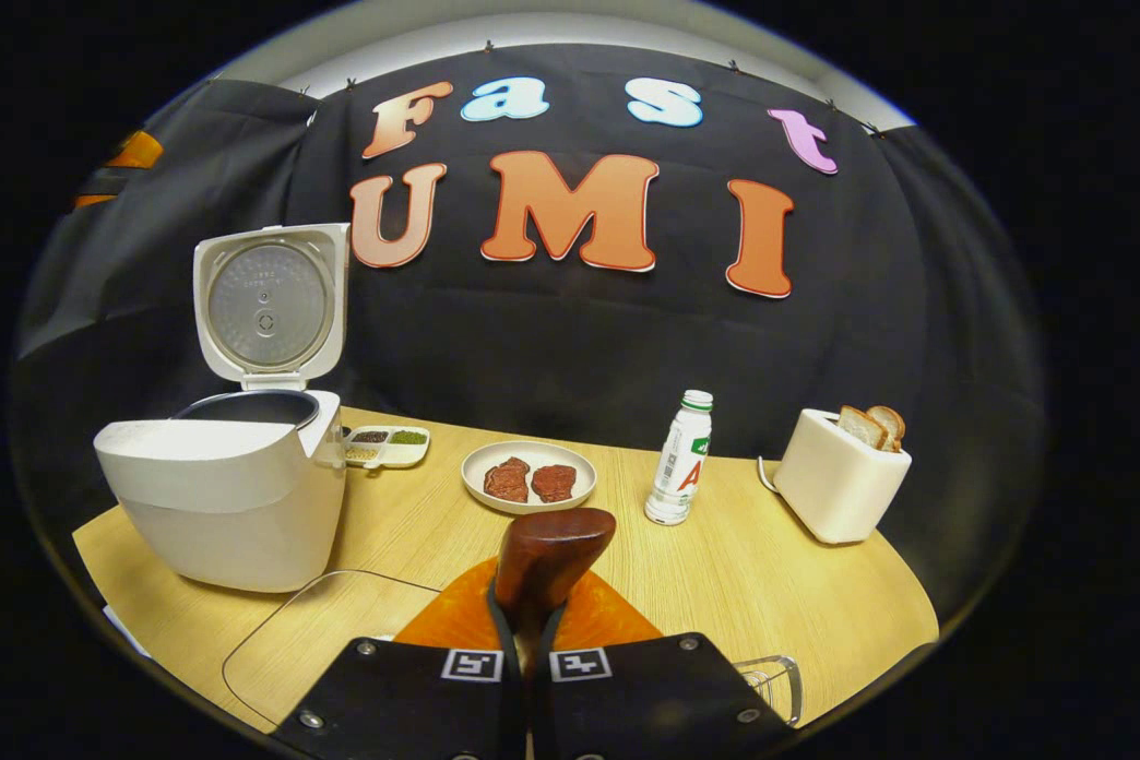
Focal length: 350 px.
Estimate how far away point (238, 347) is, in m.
0.376
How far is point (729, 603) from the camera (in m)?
0.247
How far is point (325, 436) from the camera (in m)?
0.321
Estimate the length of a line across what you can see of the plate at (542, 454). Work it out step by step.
Physical span ≈ 20.2 cm
Opposite edges: (463, 478), (596, 478)
Span in the image = 596 − 463 = 133 px
